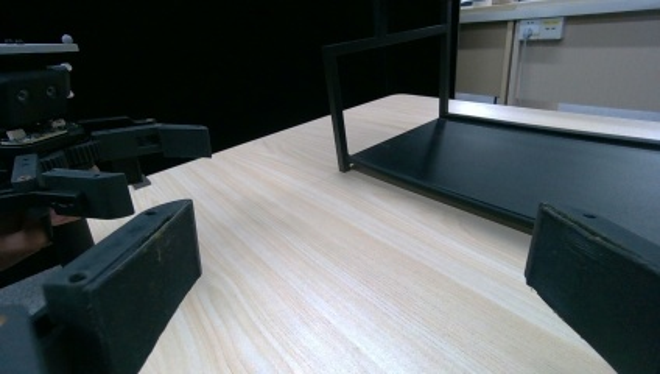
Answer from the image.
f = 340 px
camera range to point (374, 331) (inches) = 7.5
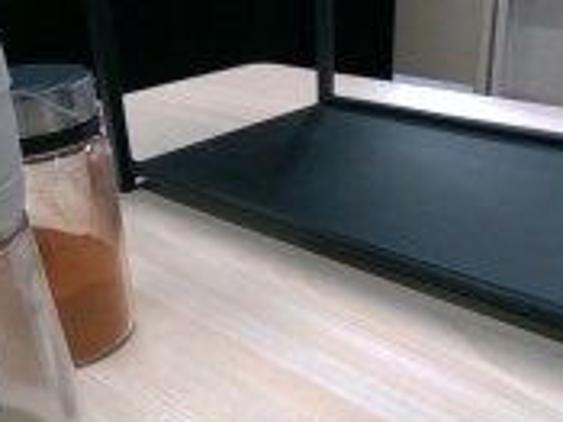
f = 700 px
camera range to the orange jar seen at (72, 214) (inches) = 9.4
